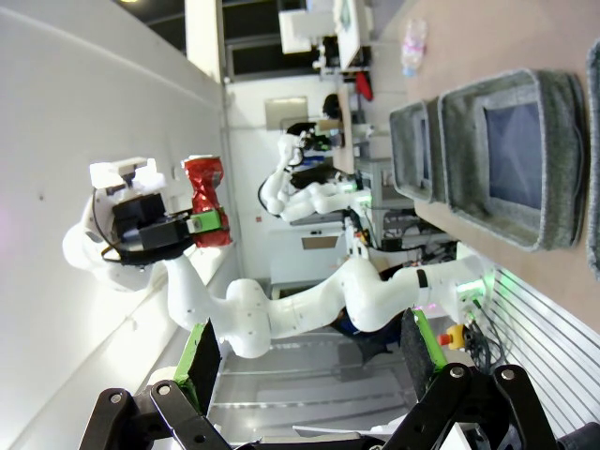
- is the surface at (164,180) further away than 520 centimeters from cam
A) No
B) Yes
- A
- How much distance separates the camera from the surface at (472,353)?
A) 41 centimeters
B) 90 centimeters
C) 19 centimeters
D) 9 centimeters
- B
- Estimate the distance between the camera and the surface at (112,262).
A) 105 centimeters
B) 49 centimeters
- B
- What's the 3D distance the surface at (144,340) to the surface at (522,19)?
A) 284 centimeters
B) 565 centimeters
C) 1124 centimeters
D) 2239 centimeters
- A
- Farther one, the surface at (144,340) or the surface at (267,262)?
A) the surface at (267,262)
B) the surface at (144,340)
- A
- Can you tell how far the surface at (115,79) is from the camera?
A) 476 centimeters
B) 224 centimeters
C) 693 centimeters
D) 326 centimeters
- B
